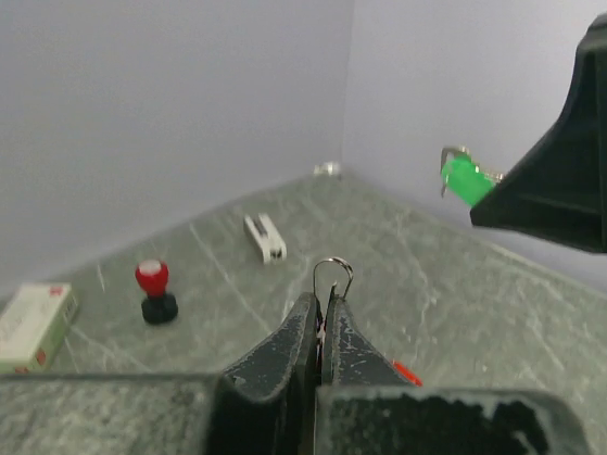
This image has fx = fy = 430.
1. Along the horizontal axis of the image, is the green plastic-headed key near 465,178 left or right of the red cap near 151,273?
right
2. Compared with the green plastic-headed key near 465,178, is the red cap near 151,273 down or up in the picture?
down
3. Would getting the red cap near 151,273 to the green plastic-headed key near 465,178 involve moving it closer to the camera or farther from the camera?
closer
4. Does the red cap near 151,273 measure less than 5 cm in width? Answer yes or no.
yes
